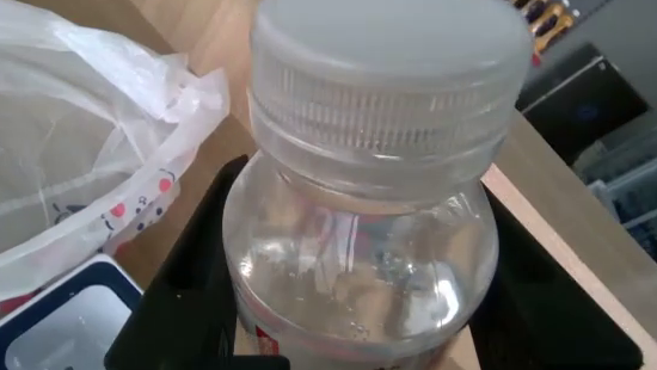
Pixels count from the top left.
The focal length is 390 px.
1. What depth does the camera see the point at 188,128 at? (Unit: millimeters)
306
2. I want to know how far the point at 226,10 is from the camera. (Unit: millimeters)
410
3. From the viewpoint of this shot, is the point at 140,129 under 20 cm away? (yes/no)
No.
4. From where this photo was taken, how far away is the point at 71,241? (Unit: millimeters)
229
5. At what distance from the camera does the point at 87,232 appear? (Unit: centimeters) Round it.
24
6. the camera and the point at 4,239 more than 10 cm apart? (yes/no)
Yes.
